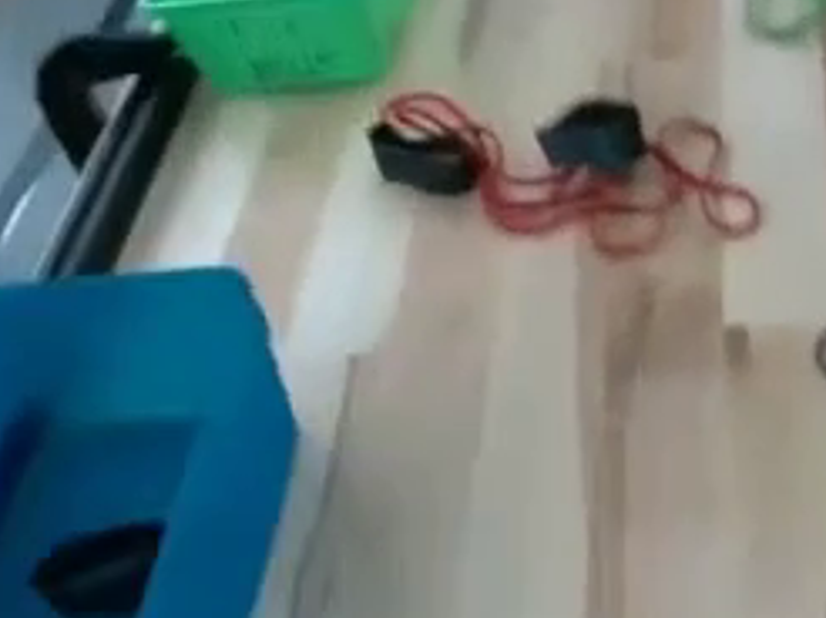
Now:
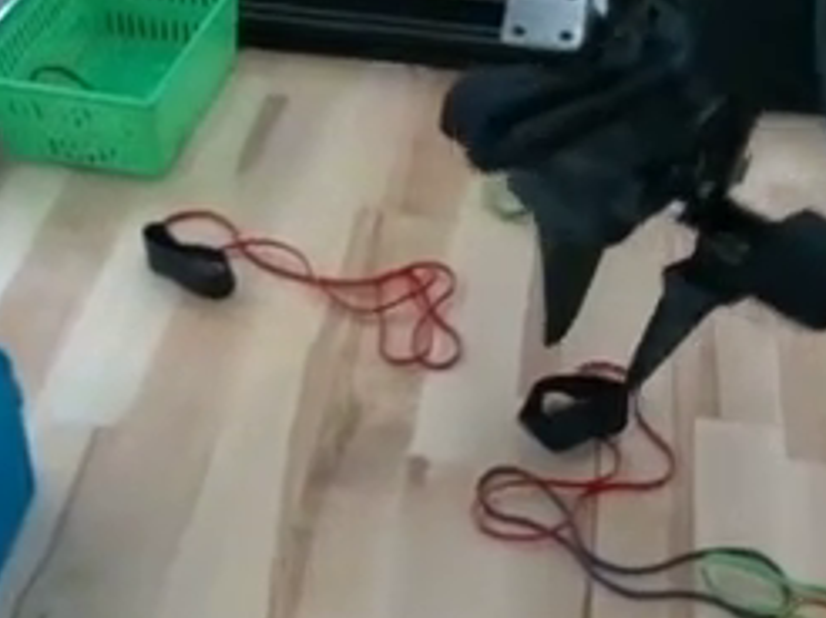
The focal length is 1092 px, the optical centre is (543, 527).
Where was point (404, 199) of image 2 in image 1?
[653, 43]
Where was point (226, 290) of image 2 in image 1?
[468, 182]
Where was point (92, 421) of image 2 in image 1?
[347, 350]
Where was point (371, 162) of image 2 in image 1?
[606, 14]
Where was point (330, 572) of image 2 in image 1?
[655, 479]
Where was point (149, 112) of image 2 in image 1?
out of view
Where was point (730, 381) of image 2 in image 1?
out of view
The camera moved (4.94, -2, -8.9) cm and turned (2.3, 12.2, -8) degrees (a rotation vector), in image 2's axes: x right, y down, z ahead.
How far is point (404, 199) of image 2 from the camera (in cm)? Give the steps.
Match in image 1: (653, 43)
Lens distortion: small
Without the rotation = (653, 43) rotated by (-2.3, -12.2, 8) degrees = (483, 100)
Parallax in y = 100 - 199 = -99 px
Pixels from centre = 100 - 527 = -427 px
Depth = (focal length * move down - pixels from centre * move ahead) / parallax = (1092 * (-2) - (-427) * (-8.9)) / (-99) = (-2184 - 3800.3) / (-99) = -5984.3 / (-99) = 60.4 cm
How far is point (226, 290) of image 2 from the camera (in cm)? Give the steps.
Match in image 1: (468, 182)
Lens distortion: small
Without the rotation = (468, 182) rotated by (-2.3, -12.2, 8) degrees = (278, 195)
Parallax in y = 195 - 290 = -95 px
Pixels from centre = 195 - 527 = -332 px
Depth = (focal length * move down - pixels from centre * move ahead) / parallax = (1092 * (-2) - (-332) * (-8.9)) / (-95) = (-2184 - 2954.8) / (-95) = -5138.8 / (-95) = 54.1 cm
